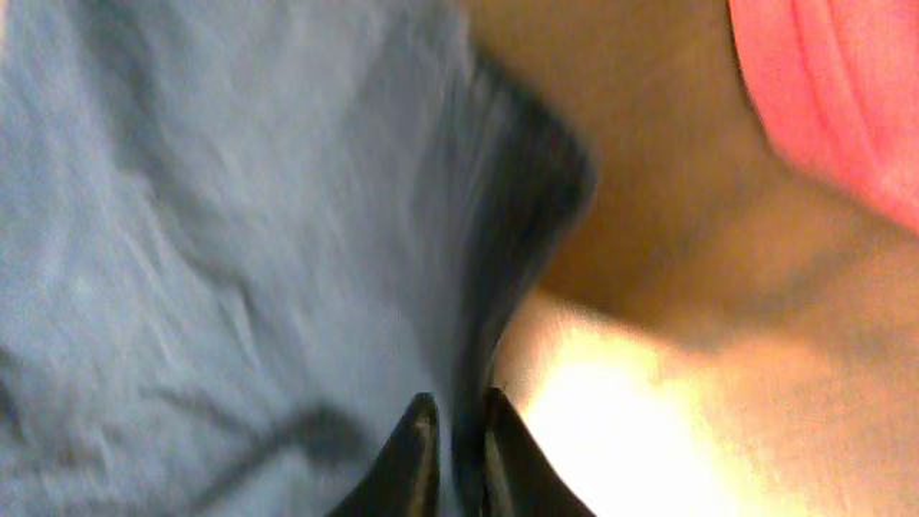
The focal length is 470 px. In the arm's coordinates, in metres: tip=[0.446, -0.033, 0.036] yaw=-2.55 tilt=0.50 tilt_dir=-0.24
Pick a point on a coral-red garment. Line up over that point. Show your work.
Coral-red garment: pixel (833, 86)
Spot straight below the gripper: (508, 367)
Offset right in the image ≈ 0.073 m
Offset up in the image ≈ 0.071 m
Image right, in the arm's axes = (cos(yaw), sin(yaw)) = (cos(-2.55), sin(-2.55)) = (-0.830, -0.558)
Image up, in the arm's axes = (-sin(yaw), cos(yaw)) = (0.558, -0.830)
Move = offset right · image right + offset up · image up = 0.073 · (-0.830, -0.558) + 0.071 · (0.558, -0.830) = (-0.021, -0.100) m
New position = tip + move = (0.446, -0.033) + (-0.021, -0.100) = (0.425, -0.133) m
Length of the move = √((-0.021)² + (-0.100)²) = 0.102 m
Lined up to begin with (within 0.02 m)? 0.102 ≥ 0.02, so no
